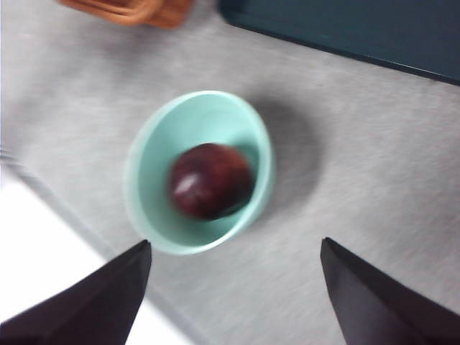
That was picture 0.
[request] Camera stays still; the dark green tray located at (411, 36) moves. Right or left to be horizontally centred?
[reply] left
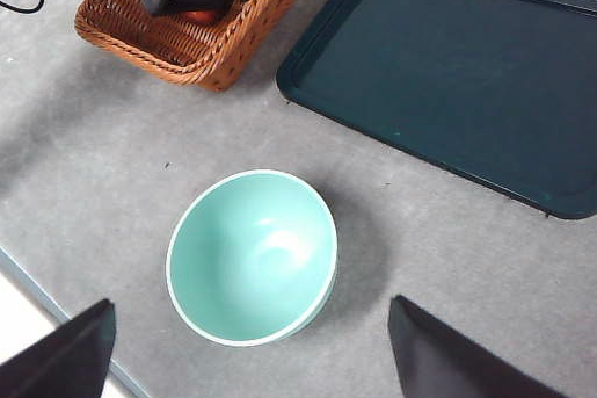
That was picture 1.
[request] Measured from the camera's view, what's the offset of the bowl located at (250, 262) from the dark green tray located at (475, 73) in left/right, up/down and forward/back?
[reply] 16.9 centimeters left, 14.3 centimeters down and 0.6 centimeters forward
